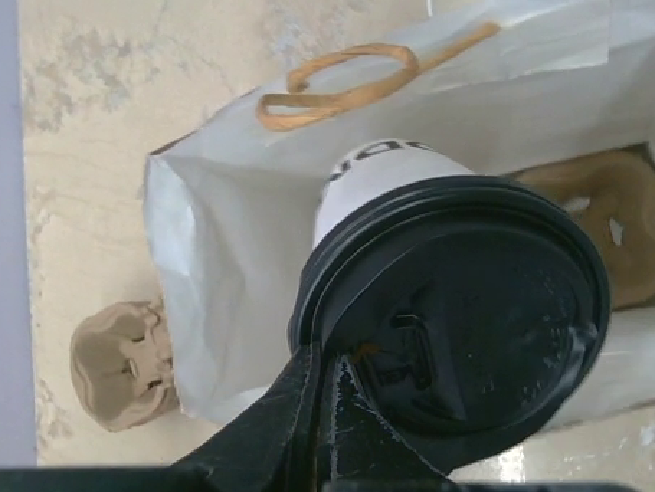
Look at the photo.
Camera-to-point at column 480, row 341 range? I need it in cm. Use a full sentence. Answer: The point at column 480, row 341 sits 15.2 centimeters from the camera.
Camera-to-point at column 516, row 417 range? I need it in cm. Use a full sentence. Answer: The point at column 516, row 417 sits 15.9 centimeters from the camera.
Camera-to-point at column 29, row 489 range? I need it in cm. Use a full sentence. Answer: The point at column 29, row 489 sits 3.3 centimeters from the camera.
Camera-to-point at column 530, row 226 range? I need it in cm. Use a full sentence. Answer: The point at column 530, row 226 sits 14.2 centimeters from the camera.
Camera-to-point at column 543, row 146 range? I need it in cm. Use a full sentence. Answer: The point at column 543, row 146 sits 33.4 centimeters from the camera.
